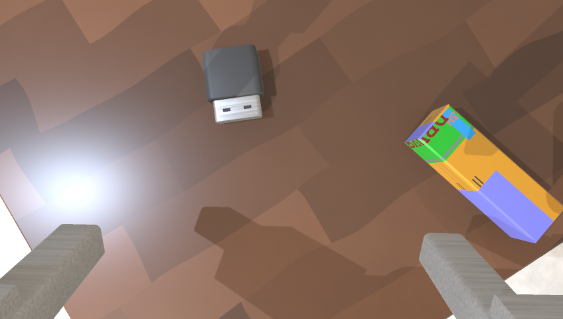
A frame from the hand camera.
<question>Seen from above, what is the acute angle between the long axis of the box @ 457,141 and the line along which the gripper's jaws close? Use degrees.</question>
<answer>40</answer>
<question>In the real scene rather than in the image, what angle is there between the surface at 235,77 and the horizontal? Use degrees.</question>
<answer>0</answer>
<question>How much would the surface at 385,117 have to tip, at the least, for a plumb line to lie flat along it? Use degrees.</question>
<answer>90</answer>
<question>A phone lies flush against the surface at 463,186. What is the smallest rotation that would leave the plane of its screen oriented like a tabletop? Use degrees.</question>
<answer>90</answer>
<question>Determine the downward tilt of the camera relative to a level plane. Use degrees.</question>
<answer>87</answer>
